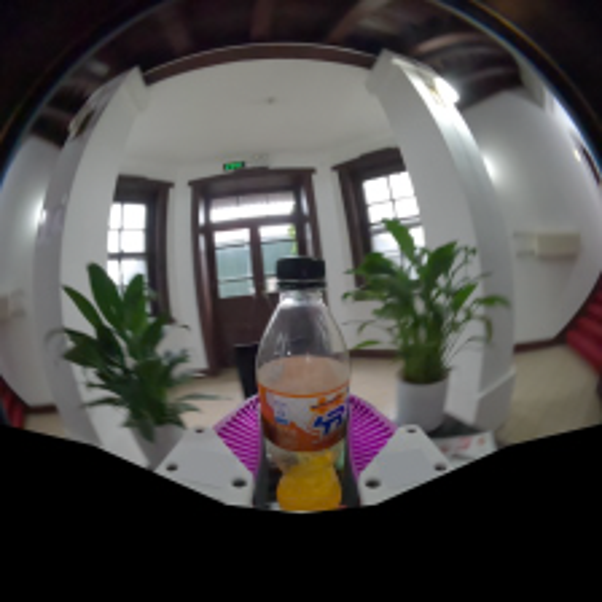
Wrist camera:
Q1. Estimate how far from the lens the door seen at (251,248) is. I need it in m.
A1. 3.590 m or so.

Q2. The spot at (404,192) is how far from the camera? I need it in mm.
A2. Approximately 2967 mm.

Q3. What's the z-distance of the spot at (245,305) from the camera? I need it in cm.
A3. That's 363.7 cm.

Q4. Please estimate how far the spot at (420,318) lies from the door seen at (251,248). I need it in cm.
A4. That's roughly 336.0 cm.

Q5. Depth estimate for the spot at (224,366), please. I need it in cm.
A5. Looks like 356.8 cm.

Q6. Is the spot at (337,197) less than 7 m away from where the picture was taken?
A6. yes

